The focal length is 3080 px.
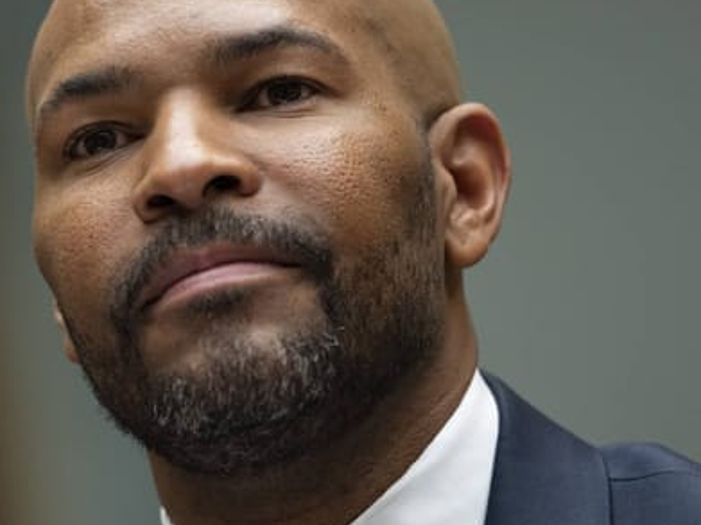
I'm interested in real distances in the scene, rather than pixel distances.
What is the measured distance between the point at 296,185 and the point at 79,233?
41 cm

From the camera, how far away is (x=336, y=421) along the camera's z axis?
433cm

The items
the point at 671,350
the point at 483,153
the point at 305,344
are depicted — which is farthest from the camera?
the point at 671,350

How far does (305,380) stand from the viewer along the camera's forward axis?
413cm

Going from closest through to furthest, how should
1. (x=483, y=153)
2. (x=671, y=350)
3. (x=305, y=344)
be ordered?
(x=305, y=344), (x=483, y=153), (x=671, y=350)

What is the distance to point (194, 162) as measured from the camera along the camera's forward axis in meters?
4.13

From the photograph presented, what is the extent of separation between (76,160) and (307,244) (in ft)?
2.11

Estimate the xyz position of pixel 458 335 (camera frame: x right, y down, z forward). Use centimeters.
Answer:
(16, 11, 471)

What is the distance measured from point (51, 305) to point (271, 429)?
13.6ft

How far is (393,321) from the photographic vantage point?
4.35m

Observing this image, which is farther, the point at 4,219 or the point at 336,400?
the point at 4,219

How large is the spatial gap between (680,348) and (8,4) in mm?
2849

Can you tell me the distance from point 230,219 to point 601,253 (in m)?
2.39

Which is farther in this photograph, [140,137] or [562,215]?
[562,215]

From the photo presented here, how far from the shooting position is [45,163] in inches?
187

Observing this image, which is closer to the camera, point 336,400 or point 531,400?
point 336,400

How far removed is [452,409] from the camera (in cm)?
465

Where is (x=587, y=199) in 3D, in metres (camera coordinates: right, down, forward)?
(0.49, -0.13, 6.43)

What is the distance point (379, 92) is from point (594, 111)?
195 centimetres

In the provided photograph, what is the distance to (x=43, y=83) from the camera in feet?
16.0

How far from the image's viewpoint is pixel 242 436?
4.22 m

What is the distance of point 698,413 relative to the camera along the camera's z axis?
620 centimetres

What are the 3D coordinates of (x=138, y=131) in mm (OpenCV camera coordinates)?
(-308, -191, 4487)
